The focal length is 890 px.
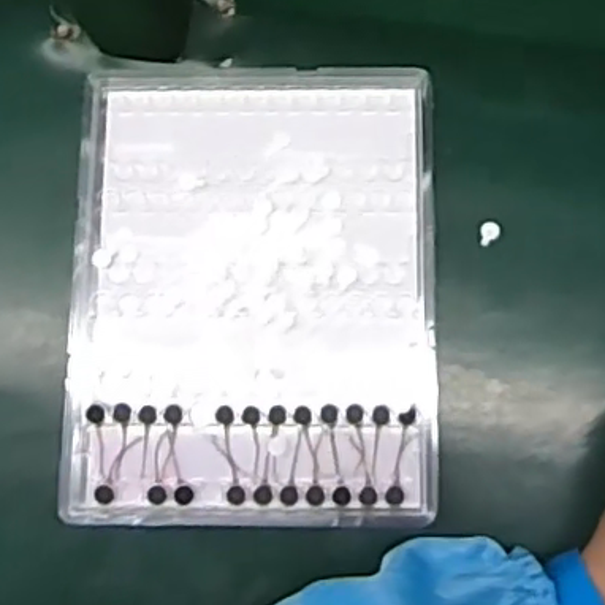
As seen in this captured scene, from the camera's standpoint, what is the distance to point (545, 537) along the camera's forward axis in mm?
425

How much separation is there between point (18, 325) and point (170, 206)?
0.106 metres

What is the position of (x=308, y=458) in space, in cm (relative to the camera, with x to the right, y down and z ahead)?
(0.3, 7.1, 40.8)

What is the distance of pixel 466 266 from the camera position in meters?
0.443

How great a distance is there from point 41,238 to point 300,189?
0.145m

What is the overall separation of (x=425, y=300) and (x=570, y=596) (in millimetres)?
141

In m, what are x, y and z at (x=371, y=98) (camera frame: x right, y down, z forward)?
(0.034, -0.100, 0.429)

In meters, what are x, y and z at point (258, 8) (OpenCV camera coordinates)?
(-0.023, -0.157, 0.468)

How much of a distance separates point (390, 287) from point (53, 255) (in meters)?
0.180

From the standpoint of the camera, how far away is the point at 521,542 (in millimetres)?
422

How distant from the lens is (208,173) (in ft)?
1.404

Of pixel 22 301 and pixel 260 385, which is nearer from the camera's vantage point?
pixel 260 385

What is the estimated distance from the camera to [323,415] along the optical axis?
40.9 centimetres

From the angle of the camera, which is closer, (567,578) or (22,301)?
(567,578)

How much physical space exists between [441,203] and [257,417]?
0.463ft

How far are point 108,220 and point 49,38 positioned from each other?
0.116 metres

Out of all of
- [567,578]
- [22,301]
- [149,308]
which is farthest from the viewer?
[22,301]

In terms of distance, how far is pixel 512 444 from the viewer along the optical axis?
0.433 meters

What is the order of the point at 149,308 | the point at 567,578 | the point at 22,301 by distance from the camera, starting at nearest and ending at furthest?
the point at 567,578
the point at 149,308
the point at 22,301

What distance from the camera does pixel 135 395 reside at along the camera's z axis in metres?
0.416

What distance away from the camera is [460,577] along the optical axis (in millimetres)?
391

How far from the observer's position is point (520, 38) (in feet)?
1.584
